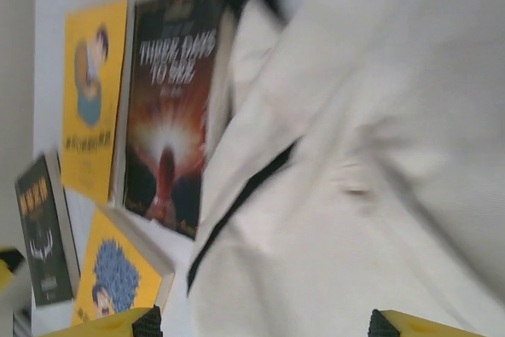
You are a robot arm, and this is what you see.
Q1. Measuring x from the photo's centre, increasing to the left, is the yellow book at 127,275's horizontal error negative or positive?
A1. Positive.

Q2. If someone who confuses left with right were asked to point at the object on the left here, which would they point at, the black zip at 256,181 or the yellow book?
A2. The black zip.

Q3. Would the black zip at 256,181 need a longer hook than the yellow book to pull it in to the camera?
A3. No.

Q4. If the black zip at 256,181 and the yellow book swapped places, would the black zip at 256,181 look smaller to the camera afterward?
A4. Yes.

